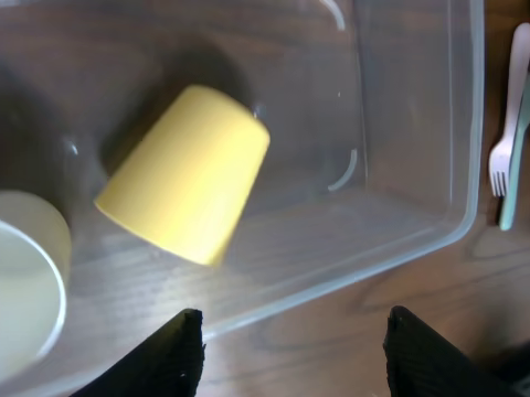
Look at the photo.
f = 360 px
**How do the white fork and the container at pixel x=59, y=73 compare, which is closer to the camera? Answer in a sentence.**
The closer one is the container.

**Jaw opening for the yellow cup at pixel x=175, y=194? Tell me briefly.**
Roughly 63 millimeters.

**What's the camera depth reading for the yellow cup at pixel x=175, y=194? Answer in a sentence.**
It's 175 millimeters away.

**Length of the straight line joining the yellow cup at pixel x=175, y=194 and the white fork at pixel x=522, y=40? Answer in a sentence.**
The distance is about 346 millimeters.

